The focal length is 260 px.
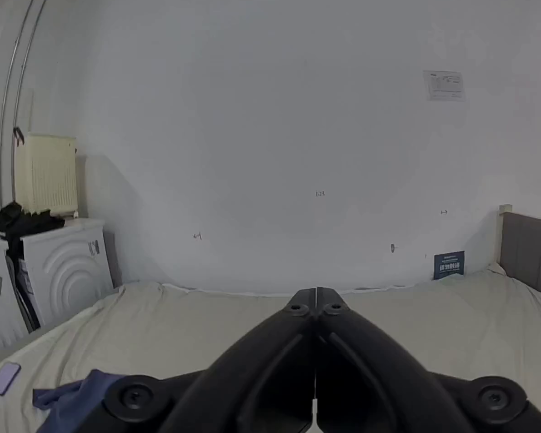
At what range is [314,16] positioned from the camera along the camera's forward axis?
102.9cm

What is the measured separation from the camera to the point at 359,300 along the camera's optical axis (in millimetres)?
1045

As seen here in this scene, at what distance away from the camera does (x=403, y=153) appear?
1072 millimetres

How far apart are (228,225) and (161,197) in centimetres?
42.2

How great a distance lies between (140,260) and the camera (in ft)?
4.788

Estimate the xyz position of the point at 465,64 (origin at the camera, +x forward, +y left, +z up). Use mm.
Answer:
(914, -1002, 771)

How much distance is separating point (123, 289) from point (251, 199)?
809 mm

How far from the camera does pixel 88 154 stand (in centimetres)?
144.6

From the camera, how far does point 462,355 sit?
1.770ft

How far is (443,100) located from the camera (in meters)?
0.983

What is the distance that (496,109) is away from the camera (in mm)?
920

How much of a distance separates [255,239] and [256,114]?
60.2 cm

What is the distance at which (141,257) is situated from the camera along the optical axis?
4.772ft

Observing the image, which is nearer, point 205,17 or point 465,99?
point 465,99

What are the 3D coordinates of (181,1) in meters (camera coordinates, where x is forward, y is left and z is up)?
(1.136, 0.600, 1.234)

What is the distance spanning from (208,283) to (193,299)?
0.218 metres

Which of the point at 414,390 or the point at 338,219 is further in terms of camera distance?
the point at 338,219

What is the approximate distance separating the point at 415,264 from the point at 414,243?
10.8 centimetres

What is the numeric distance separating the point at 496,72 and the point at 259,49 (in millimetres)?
1318

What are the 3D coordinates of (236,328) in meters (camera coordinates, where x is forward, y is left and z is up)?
(0.910, 0.135, -0.413)

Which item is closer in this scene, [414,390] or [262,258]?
[414,390]
